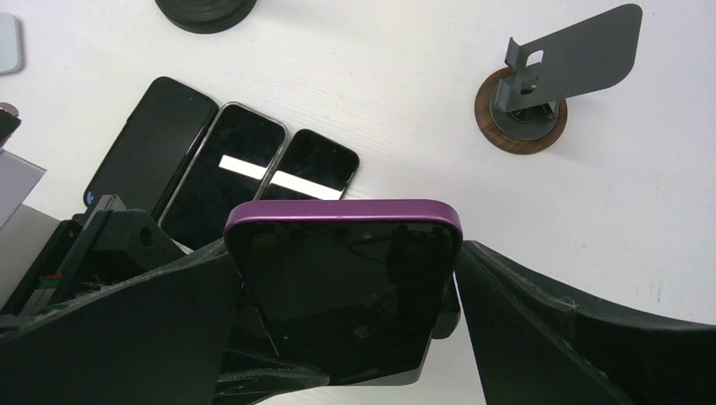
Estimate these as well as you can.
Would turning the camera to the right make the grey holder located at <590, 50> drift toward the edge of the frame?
no
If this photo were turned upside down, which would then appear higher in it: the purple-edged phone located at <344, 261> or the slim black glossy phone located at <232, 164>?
the purple-edged phone
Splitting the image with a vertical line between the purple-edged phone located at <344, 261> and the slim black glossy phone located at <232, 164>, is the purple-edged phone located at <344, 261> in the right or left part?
right
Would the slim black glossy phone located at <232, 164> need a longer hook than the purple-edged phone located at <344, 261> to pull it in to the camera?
yes
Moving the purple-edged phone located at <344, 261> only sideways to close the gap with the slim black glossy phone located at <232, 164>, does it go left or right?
left
